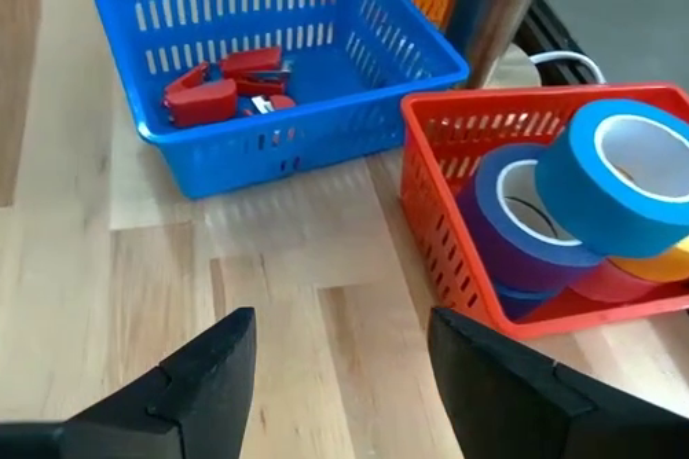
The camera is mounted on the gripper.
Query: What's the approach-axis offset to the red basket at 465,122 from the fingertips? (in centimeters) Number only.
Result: 12.3
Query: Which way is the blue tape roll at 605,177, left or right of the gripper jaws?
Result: right
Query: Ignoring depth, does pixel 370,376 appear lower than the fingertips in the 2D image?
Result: yes
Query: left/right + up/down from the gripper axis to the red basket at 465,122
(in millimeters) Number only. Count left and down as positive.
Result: [-65, -37]
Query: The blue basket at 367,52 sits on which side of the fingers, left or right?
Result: right
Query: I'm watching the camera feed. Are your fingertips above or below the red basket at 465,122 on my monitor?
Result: below
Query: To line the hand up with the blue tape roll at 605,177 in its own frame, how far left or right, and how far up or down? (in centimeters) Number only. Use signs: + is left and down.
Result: [-9.5, -2.4]
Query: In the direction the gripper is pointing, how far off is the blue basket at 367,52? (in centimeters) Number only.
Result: 19.8
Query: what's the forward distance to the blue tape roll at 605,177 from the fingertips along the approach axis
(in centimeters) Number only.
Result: 5.9
